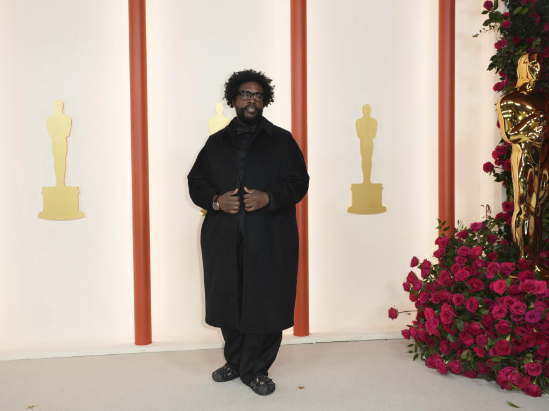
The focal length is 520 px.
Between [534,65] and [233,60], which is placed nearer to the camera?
[534,65]

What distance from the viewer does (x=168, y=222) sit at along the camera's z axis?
342 cm

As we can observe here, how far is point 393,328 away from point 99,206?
2146 millimetres

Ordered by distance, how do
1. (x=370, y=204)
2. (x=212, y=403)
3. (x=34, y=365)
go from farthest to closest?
(x=370, y=204) > (x=34, y=365) > (x=212, y=403)

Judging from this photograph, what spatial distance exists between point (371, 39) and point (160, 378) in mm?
2554

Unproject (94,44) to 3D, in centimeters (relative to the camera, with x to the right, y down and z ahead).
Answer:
(-114, -102, 330)

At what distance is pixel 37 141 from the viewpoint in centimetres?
327

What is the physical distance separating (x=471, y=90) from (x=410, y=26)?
618 mm

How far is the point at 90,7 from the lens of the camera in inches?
130

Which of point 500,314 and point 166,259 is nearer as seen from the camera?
point 500,314

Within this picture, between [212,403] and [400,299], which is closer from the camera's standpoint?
[212,403]

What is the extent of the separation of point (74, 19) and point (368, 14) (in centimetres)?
193

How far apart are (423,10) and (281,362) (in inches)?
100

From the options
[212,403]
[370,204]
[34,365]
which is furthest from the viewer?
[370,204]

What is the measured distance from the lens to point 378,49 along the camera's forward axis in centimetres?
357

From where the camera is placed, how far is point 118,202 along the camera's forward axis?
3374 mm

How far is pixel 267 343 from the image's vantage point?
8.68ft

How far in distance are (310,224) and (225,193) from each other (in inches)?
44.3

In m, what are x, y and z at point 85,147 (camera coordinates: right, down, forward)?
(-1.20, -0.37, 3.33)

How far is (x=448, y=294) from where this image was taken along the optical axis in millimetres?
2756

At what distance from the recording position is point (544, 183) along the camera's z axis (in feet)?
9.20

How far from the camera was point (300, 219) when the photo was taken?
3360mm

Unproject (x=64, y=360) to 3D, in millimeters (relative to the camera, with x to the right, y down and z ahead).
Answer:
(-1245, 923, 3095)
